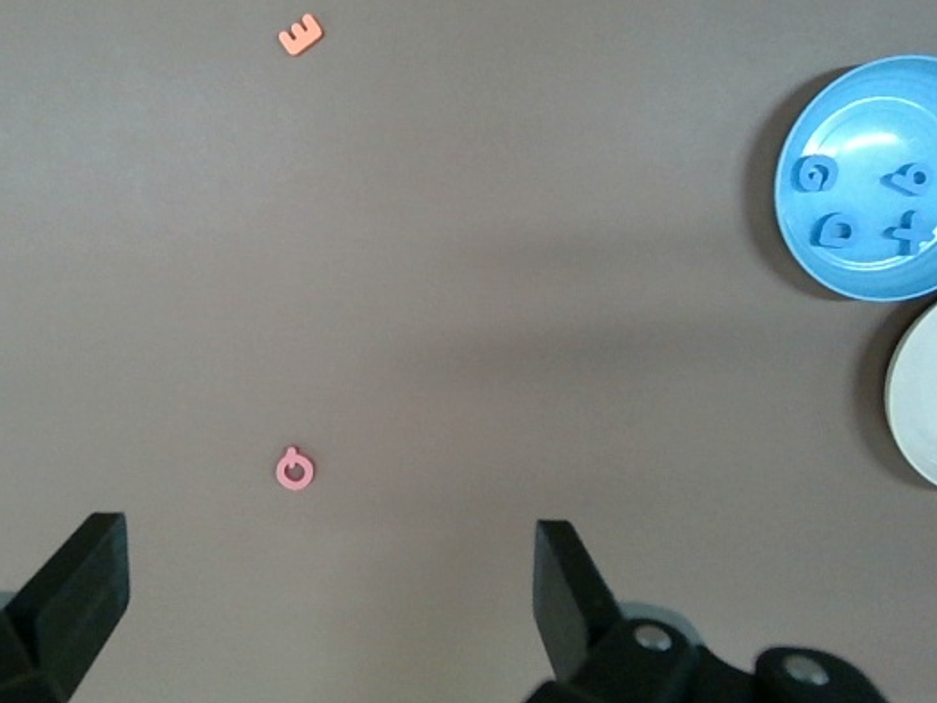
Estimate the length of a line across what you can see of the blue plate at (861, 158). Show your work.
Actual span ~ 18.7 cm
Opposite edges: (858, 68), (858, 297)
Apparent span = 297 - 68 = 229 px
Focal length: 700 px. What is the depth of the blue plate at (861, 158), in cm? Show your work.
Depth = focal length * actual span / apparent span = 700 * 18.7 / 229 = 57.2 cm
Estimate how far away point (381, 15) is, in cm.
56.1
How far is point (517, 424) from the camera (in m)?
0.613
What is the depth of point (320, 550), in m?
0.628
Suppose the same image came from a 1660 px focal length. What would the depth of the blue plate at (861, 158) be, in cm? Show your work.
Depth = focal length * actual span / apparent span = 1660 * 18.7 / 229 = 135.6 cm
